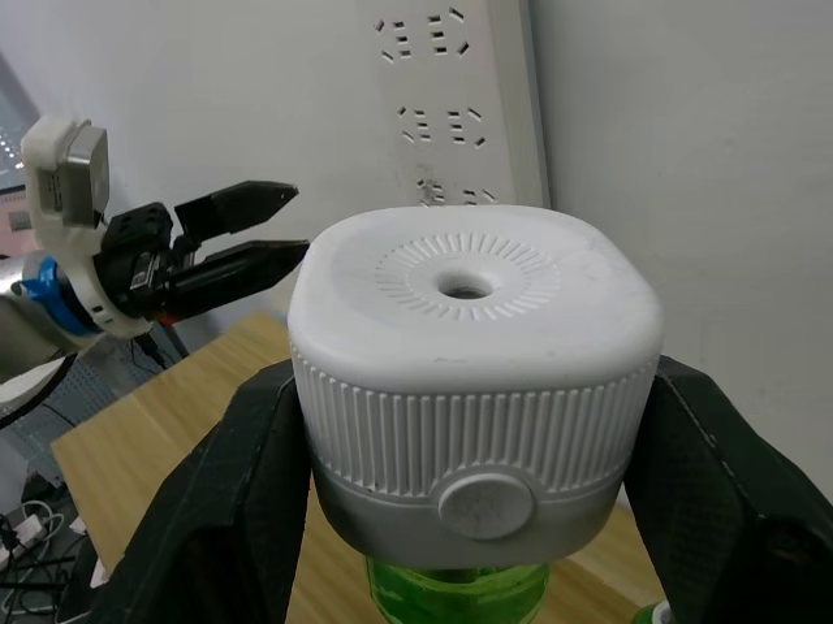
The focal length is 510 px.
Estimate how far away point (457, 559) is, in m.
0.077
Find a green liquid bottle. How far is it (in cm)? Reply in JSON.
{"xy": [456, 592], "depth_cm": 8.8}
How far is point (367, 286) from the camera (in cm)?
7.8
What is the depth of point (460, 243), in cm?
9.4
